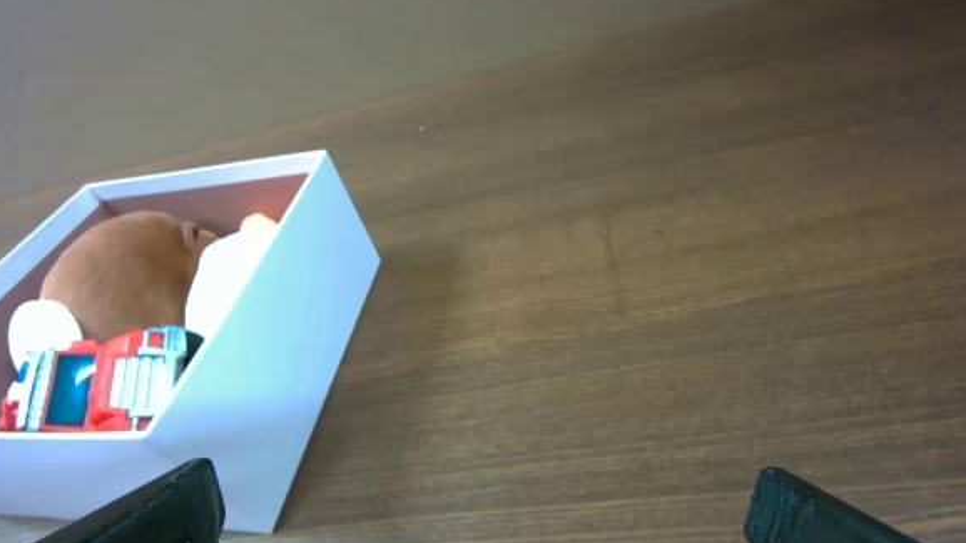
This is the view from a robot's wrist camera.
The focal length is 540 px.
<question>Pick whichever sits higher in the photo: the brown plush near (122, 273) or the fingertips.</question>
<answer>The brown plush near (122, 273).</answer>
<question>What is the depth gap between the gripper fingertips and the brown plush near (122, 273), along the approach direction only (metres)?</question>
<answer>0.210 metres.</answer>
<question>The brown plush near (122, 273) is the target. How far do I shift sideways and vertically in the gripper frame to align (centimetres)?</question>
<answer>Left by 21.4 centimetres / down by 4.8 centimetres.</answer>
